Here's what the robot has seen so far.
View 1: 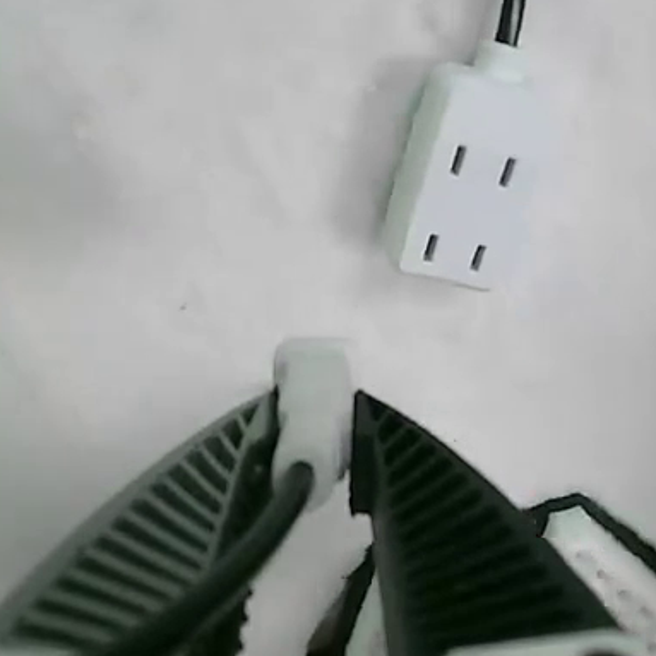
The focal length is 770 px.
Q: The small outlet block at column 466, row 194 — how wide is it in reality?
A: 0.032 m
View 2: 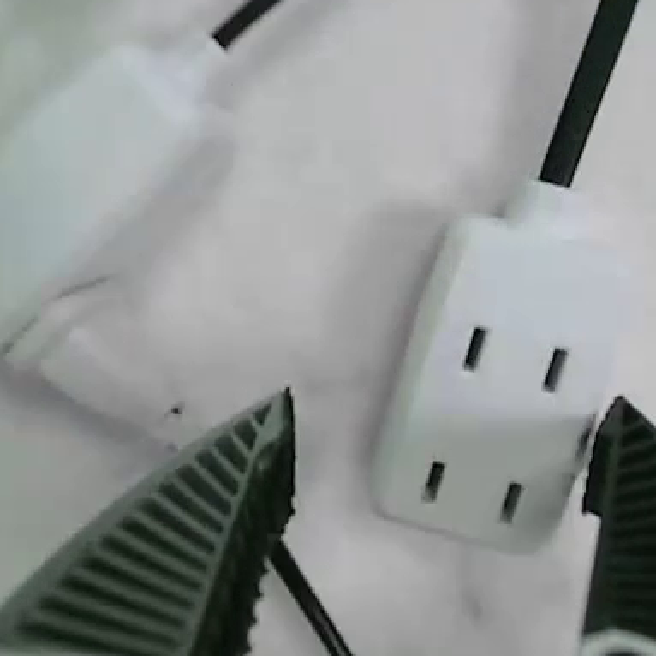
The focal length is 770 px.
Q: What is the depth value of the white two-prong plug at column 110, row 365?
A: Roughly 0.118 m.
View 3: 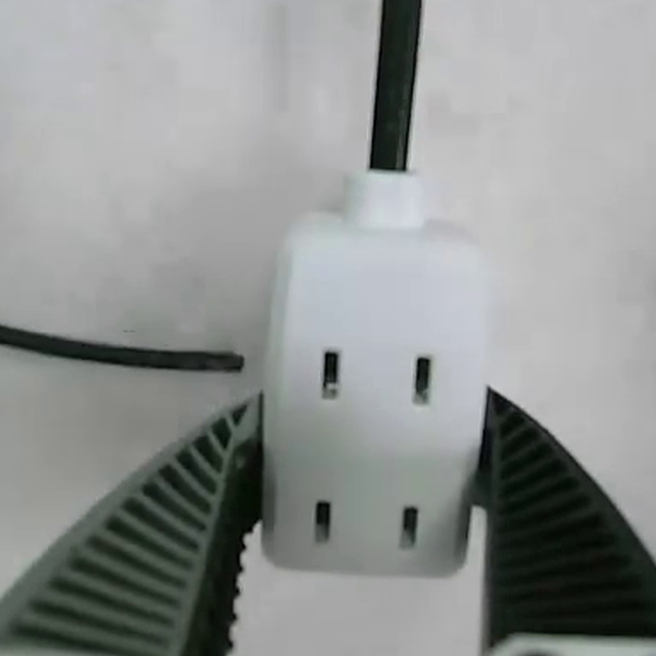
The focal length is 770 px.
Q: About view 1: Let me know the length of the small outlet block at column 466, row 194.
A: 0.056 m or so.
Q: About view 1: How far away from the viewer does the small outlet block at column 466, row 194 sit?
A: Roughly 0.182 m.
